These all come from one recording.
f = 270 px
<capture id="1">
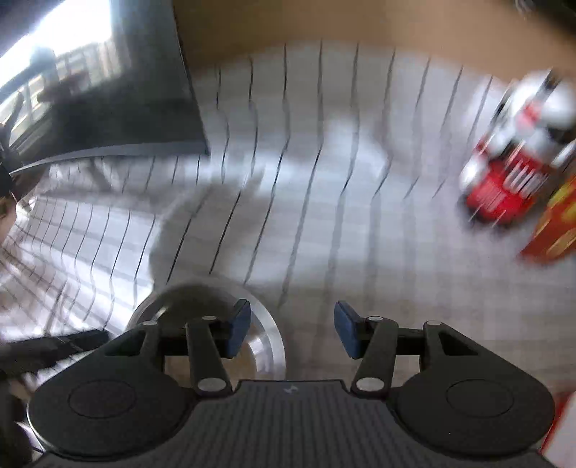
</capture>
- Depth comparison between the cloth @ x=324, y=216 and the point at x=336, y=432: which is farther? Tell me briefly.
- The cloth @ x=324, y=216, it's more distant.
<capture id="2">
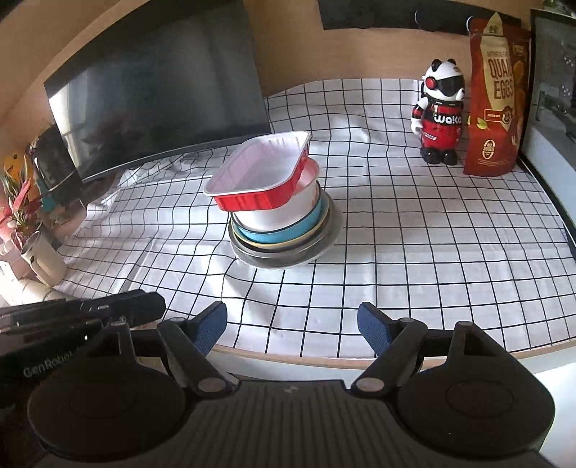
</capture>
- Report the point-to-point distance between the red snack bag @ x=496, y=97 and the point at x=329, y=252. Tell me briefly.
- ~45.1 centimeters
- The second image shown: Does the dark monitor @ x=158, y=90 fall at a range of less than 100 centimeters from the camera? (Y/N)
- Y
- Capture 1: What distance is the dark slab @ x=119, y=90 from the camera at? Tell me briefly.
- Close to 23.8 centimeters.
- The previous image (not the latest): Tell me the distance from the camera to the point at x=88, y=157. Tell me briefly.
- Estimated at 35.0 centimeters.
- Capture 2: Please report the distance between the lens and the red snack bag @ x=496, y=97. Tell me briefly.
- The red snack bag @ x=496, y=97 sits about 34.2 centimeters away.
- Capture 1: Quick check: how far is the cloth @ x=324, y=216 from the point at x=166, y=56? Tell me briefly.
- It comes to 27.8 centimeters.
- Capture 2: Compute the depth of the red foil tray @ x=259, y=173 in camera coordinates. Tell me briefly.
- 40.2 centimeters.
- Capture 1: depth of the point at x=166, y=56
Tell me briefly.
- 20.0 centimeters, roughly.
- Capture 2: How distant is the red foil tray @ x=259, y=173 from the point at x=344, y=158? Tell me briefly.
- Roughly 28.6 centimeters in a straight line.
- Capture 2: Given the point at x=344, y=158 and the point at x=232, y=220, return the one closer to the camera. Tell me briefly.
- That would be the point at x=232, y=220.
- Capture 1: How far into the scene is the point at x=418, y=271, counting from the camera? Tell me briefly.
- It's 30.8 centimeters away.
